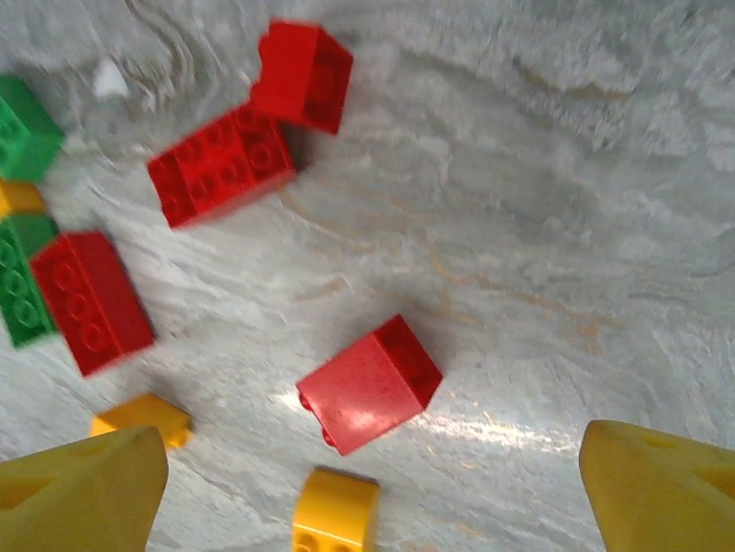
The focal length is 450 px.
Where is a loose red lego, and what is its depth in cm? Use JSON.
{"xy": [370, 385], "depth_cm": 15.3}
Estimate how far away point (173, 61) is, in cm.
20.3
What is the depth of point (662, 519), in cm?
7.0
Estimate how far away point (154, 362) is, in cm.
22.8
